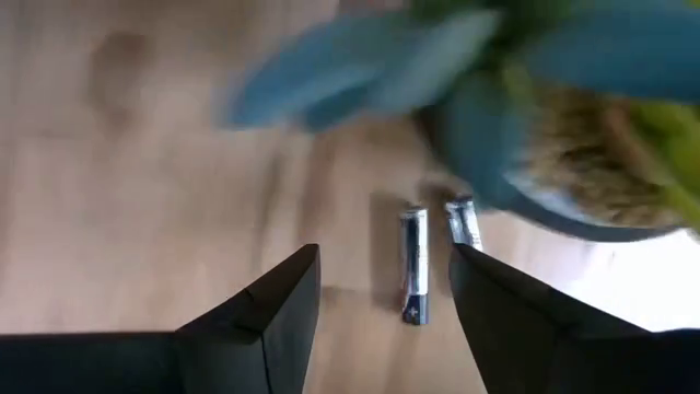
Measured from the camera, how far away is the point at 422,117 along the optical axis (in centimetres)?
13.3

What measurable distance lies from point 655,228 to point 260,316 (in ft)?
0.274

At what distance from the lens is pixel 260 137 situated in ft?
0.407

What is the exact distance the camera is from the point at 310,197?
12.9cm

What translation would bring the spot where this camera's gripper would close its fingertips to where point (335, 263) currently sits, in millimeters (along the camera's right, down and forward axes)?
(-18, 6, 23)

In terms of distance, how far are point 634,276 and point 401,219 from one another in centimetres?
11.2

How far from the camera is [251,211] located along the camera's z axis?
0.412ft

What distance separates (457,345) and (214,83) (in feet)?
0.444

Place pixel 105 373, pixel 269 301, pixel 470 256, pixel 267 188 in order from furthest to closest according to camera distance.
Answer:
1. pixel 267 188
2. pixel 470 256
3. pixel 269 301
4. pixel 105 373

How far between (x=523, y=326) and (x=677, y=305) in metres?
0.151

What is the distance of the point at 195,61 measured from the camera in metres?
0.118

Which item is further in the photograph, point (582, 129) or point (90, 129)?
point (90, 129)

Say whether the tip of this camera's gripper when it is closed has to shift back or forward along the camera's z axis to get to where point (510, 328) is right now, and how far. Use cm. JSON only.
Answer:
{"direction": "back", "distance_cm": 3.7}

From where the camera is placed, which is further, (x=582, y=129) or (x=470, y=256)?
(x=470, y=256)

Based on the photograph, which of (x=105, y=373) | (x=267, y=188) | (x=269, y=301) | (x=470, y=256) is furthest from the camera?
(x=267, y=188)

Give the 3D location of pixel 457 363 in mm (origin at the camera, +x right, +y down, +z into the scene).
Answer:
(42, 68, 145)

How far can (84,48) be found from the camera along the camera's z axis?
112 mm

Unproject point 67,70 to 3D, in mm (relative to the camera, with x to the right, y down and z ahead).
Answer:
(-91, -41, 112)

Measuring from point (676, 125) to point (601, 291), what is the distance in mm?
120

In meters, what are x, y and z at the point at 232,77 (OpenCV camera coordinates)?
(-0.042, -0.041, 0.121)

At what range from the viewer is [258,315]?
6.2cm

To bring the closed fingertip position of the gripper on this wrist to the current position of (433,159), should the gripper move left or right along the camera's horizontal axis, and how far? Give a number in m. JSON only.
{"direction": "right", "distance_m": 0.019}

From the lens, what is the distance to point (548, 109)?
71 millimetres

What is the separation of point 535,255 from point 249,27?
0.140 metres

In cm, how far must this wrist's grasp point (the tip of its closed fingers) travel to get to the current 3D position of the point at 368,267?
2.7

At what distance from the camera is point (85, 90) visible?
11.3 centimetres

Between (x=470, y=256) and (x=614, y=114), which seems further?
(x=470, y=256)
